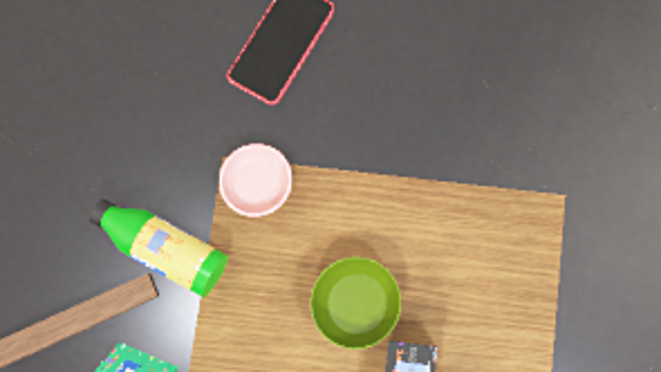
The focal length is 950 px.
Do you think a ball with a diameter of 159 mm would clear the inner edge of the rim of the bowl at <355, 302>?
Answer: No
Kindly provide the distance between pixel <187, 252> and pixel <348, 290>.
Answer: 185 mm
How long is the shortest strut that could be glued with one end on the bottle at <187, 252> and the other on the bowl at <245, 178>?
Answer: 48 mm
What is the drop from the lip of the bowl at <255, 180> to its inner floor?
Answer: 19 mm
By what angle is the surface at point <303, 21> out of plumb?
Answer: 90°
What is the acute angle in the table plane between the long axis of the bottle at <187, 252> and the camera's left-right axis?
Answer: 29°
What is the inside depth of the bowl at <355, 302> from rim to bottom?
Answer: 34 mm
